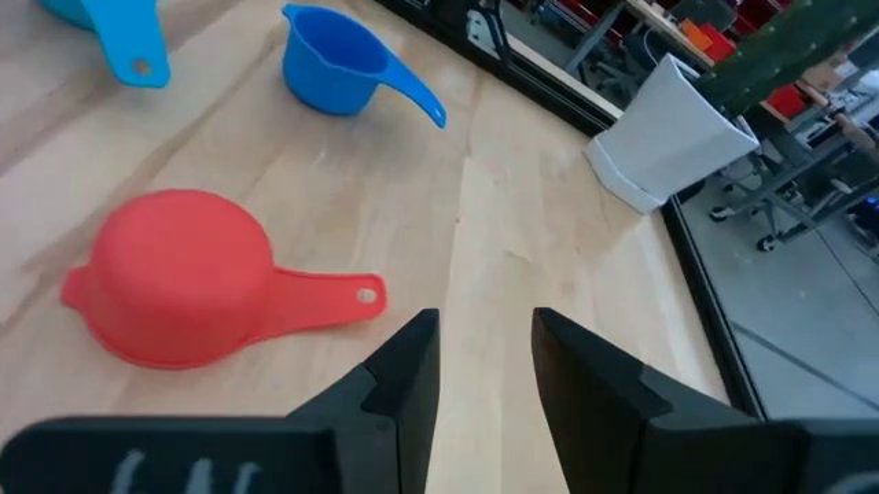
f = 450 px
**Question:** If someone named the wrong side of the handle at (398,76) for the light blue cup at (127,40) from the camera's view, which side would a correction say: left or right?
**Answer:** left

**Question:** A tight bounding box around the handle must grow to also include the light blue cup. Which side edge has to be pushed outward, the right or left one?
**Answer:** left

